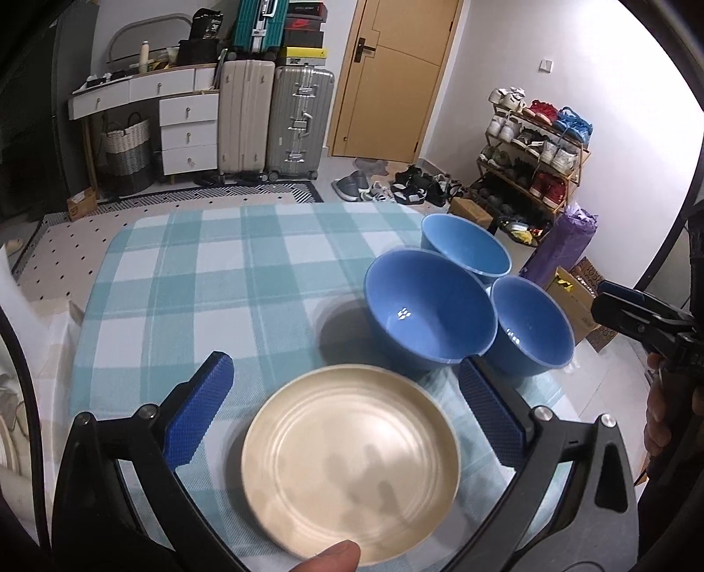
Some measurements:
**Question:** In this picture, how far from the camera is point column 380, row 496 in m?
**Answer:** About 0.22 metres

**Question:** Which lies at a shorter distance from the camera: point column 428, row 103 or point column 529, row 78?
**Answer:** Point column 529, row 78

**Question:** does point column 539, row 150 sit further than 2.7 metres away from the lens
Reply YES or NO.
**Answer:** NO

